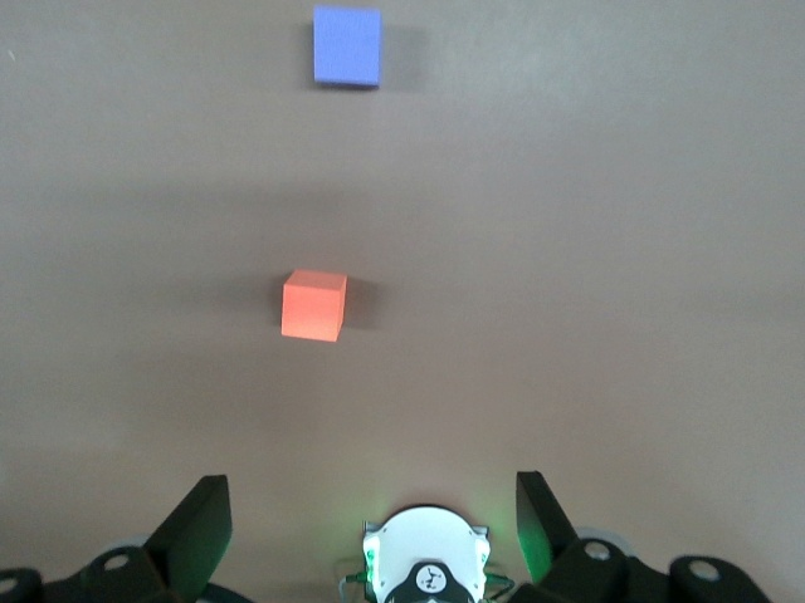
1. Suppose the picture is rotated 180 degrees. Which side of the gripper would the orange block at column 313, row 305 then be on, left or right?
right
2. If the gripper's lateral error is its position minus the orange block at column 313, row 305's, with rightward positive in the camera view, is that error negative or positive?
positive
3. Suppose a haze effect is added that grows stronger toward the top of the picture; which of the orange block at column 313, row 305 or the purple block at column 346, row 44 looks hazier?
the purple block
